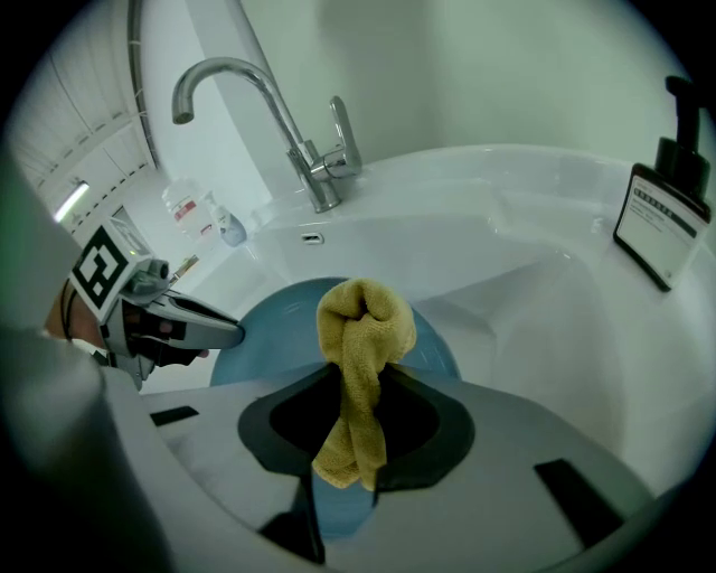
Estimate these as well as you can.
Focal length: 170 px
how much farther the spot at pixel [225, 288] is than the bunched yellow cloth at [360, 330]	12 inches
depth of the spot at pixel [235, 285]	16 inches
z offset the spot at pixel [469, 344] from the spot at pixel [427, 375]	3 inches
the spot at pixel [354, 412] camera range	3 inches
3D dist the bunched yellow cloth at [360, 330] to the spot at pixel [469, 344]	6 inches
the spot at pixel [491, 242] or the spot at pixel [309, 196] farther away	the spot at pixel [309, 196]
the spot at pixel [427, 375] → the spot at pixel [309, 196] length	11 inches
